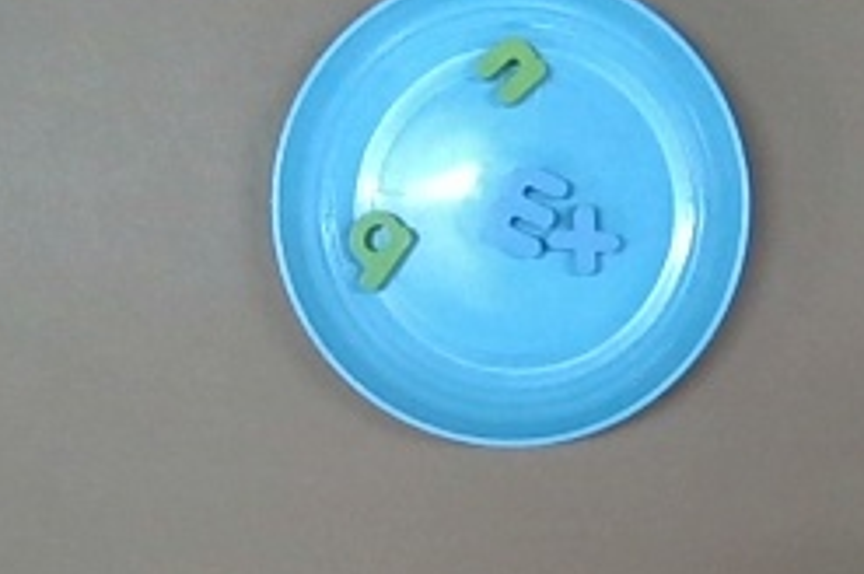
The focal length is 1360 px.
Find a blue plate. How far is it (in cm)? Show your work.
Position in the image: (508, 187)
Edge pixels: (274, 206), (746, 206)
Apparent size = 746 - 274 = 472 px
Physical size ≈ 19.8 cm
Depth = focal length * physical size / apparent size = 1360 * 19.8 / 472 = 57.1 cm
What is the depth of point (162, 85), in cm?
58.3
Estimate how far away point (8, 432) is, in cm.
60.2
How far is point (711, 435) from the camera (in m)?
0.597
